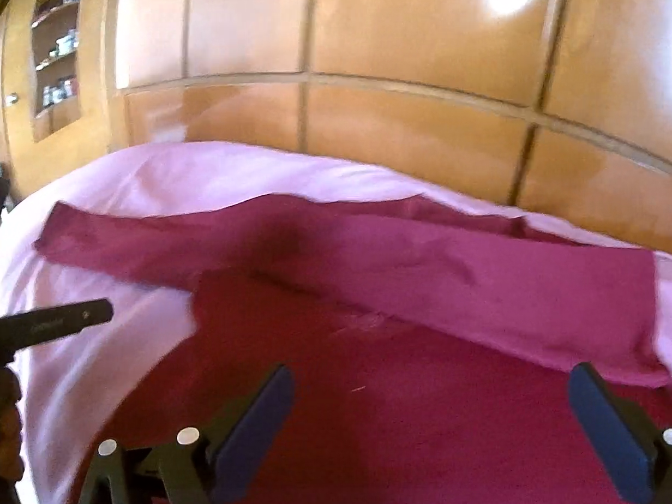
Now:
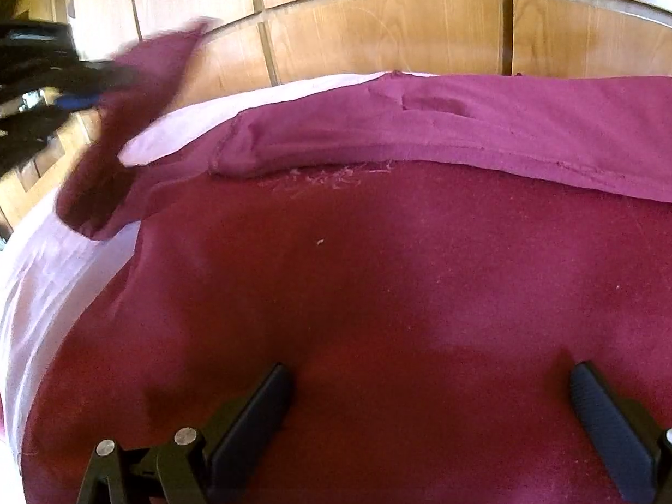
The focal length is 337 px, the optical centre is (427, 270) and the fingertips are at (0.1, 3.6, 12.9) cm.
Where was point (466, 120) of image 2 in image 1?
[468, 286]
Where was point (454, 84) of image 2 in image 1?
[467, 245]
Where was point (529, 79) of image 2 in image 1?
[529, 244]
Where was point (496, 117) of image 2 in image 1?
[492, 285]
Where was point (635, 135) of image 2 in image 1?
[600, 311]
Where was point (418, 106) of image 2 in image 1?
[433, 262]
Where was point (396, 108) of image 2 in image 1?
[416, 260]
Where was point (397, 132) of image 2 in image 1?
[413, 289]
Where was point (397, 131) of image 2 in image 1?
[413, 288]
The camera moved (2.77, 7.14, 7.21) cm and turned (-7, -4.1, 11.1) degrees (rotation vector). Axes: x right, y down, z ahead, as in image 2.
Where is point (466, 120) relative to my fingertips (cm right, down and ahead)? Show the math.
Same point in image 1: (468, 286)
Lens distortion: too large to triangulate
Depth by eye ≈ 20.9 cm
Right of the camera ≈ 2.6 cm
Down from the camera ≈ -10.1 cm
Offset = (right, down, depth) - fingertips = (2.6, -10.1, 20.9) - (0.1, 3.6, 12.9) = (2.5, -13.7, 8.0) cm
If I closed now, would that point be between the fingertips? no
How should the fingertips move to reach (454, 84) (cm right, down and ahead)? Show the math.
Same point in image 1: (467, 245)
Lens distortion: too large to triangulate
Depth by eye ≈ 23.2 cm
Right of the camera ≈ 2.1 cm
Down from the camera ≈ -14.4 cm
Offset = (right, down, depth) - fingertips = (2.1, -14.4, 23.2) - (0.1, 3.6, 12.9) = (2.0, -18.0, 10.3) cm
If I closed now, would that point be between the fingertips? no
